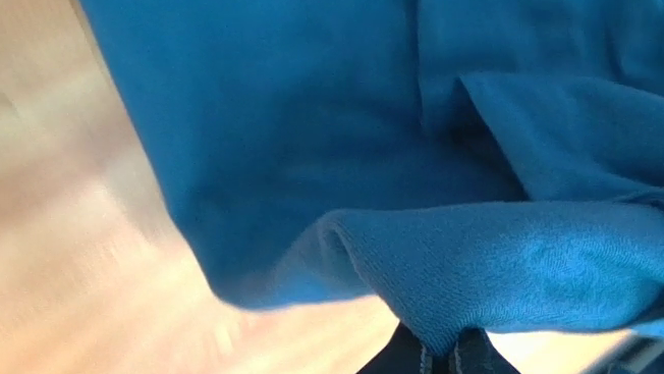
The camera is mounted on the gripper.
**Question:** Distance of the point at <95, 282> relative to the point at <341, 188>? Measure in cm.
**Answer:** 8.4 centimetres or so.

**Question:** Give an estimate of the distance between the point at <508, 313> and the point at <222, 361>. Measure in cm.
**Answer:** About 16.4 centimetres, straight-line.

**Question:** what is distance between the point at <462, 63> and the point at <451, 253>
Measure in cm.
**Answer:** Somewhere around 12.6 centimetres.

